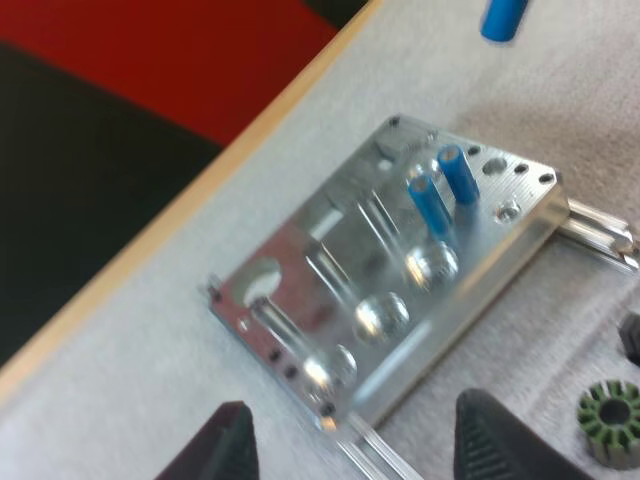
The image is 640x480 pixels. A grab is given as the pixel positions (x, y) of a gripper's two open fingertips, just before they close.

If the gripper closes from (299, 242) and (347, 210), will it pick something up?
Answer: No

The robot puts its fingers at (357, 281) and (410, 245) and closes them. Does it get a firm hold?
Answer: No

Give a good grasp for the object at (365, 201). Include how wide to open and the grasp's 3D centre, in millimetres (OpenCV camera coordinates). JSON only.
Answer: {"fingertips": [[356, 236], [402, 211]], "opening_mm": 38, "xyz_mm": [34, -20, 446]}

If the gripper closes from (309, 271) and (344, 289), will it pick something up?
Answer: Yes

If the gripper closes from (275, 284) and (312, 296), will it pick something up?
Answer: No

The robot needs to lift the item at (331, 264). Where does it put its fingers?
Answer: [[310, 289], [351, 258]]

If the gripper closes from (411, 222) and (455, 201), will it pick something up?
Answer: Yes

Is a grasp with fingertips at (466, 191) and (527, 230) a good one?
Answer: No

